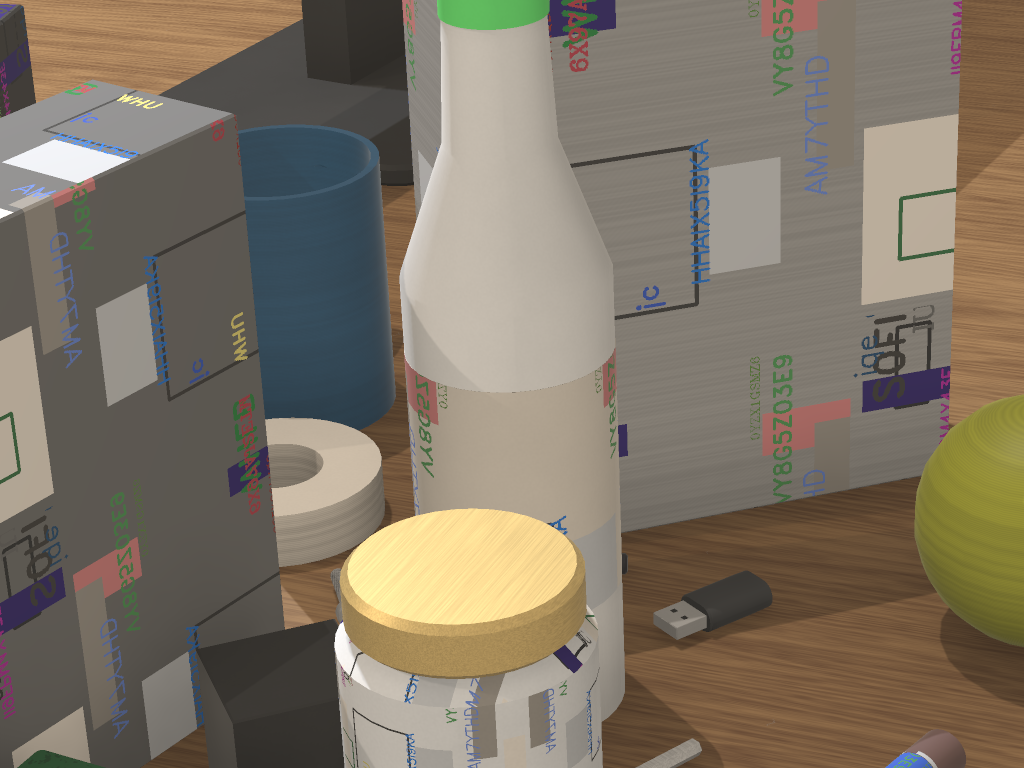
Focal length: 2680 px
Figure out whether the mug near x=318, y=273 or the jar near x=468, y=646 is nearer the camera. The jar.
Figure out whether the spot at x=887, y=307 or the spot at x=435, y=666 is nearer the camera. The spot at x=435, y=666.
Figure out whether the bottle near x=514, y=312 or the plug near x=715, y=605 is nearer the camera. The bottle.
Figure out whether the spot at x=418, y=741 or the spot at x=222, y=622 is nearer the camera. The spot at x=418, y=741.
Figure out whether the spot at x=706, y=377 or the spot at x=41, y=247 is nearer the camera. The spot at x=41, y=247.
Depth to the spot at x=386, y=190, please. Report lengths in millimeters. Around 1178 millimeters.
